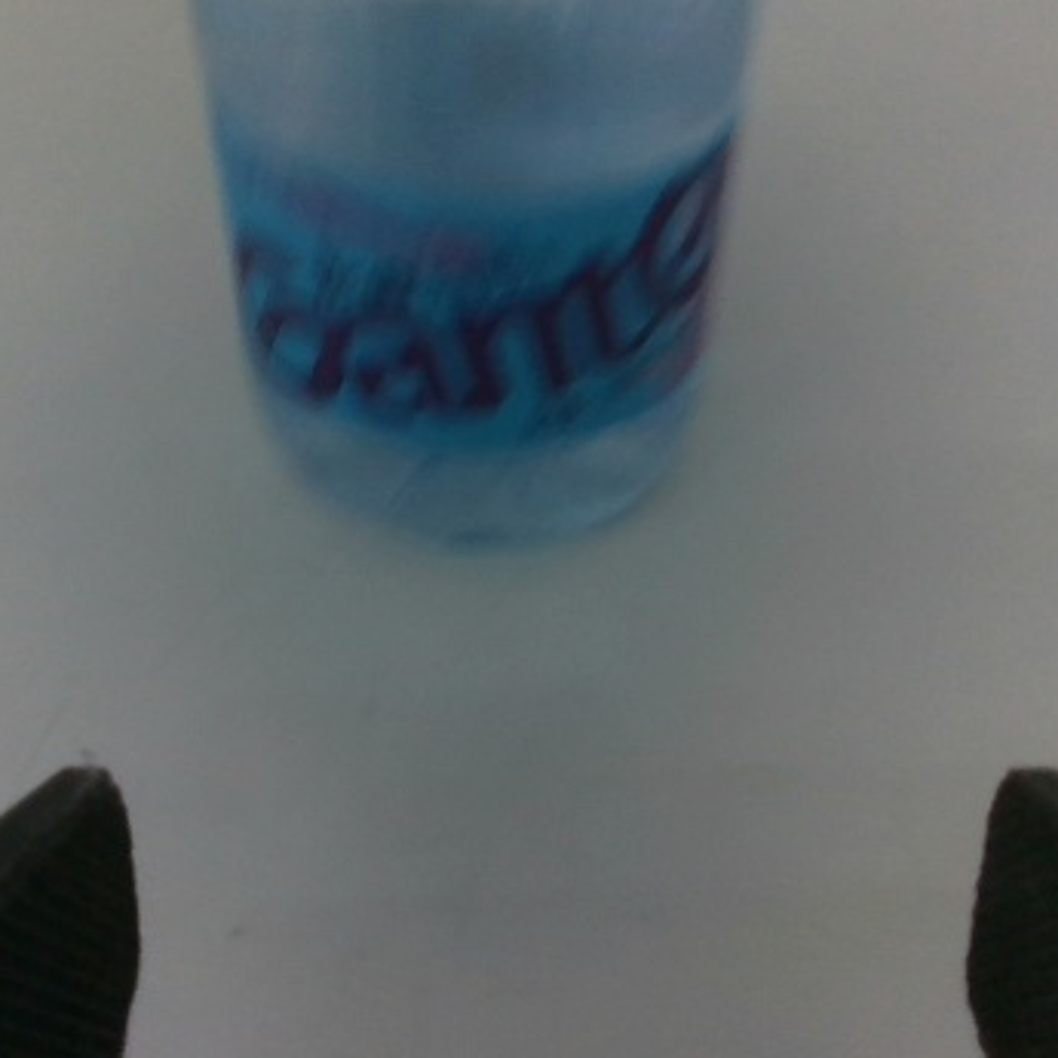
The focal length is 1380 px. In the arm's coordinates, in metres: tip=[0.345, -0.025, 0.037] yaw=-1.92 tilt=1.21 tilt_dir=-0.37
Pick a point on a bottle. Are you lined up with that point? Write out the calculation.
Bottle: pixel (427, 289)
Spot straight below the gripper: below the picture
Offset right in the picture ≈ -0.012 m
Offset up in the picture ≈ 0.066 m
Picture right, in the arm's axes = (cos(yaw), sin(yaw)) = (cos(-1.92), sin(-1.92)) = (-0.342, -0.940)
Picture up, in the arm's axes = (-sin(yaw), cos(yaw)) = (0.940, -0.342)
Move = offset right × picture right + offset up × picture up = -0.012 × (-0.342, -0.940) + 0.066 × (0.940, -0.342) = (0.066, -0.011) m
Goal = tip + move = (0.345, -0.025) + (0.066, -0.011) = (0.411, -0.036) m
Distance to move = √(0.066² + (-0.011)²) = 0.067 m
Lined up (within 0.02 m)? 0.067 ≥ 0.02, so no
